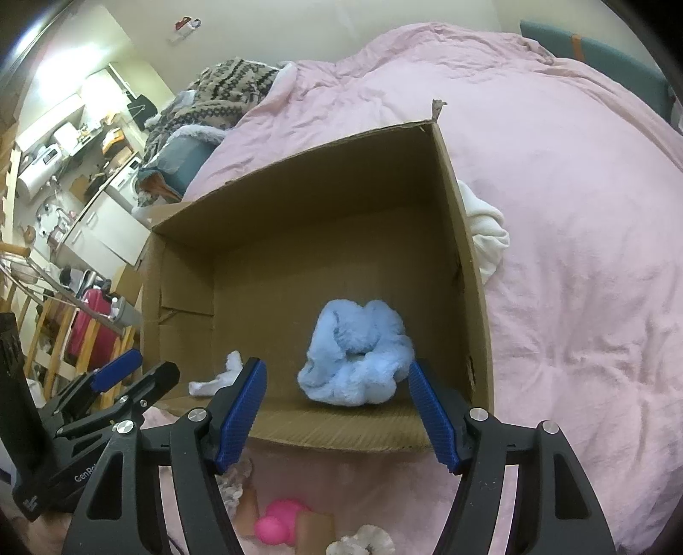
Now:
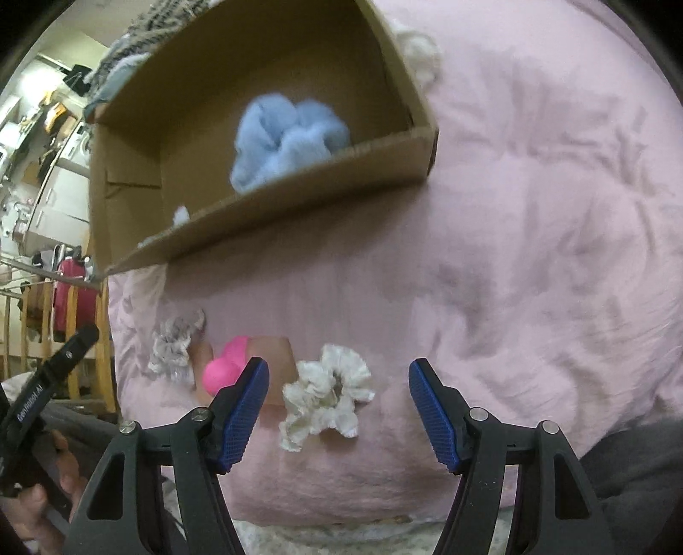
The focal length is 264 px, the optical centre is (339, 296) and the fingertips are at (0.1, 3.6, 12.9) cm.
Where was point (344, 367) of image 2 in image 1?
[375, 544]
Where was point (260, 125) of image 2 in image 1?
[333, 337]
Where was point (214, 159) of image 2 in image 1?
[273, 318]
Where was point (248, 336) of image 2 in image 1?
[297, 503]
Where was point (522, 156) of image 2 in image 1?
[557, 367]
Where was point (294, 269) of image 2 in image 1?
[344, 459]
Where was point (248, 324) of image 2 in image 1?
[295, 489]
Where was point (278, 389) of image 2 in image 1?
[321, 551]
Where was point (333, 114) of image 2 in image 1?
[402, 329]
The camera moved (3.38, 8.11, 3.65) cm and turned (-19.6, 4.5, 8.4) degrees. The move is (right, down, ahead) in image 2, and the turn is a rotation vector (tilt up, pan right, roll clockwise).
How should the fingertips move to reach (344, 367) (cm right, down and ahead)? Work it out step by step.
In image 1: (375, 544)
Lens distortion: too large to triangulate
Estimated depth ≈ 14.1 cm
Right of the camera = (x - centre x) × depth / focal length = (344 - 339) × 14.1 / 264 = 0.3 cm
Down from the camera = (y - centre y) × depth / focal length = (367 - 296) × 14.1 / 264 = 3.8 cm
Offset = (right, down, depth) - fingertips = (0.3, 3.8, 14.1) - (0.1, 3.6, 12.9) = (0.2, 0.2, 1.2) cm
Would closing now pinch that exact spot? maybe
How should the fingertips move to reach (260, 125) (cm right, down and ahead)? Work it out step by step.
In image 1: (333, 337)
Lens distortion: too large to triangulate
Estimated depth ≈ 14.0 cm
Right of the camera ≈ -5.2 cm
Down from the camera ≈ -11.1 cm
Offset = (right, down, depth) - fingertips = (-5.2, -11.1, 14.0) - (0.1, 3.6, 12.9) = (-5.3, -14.7, 1.1) cm
Would closing now pinch that exact spot? no
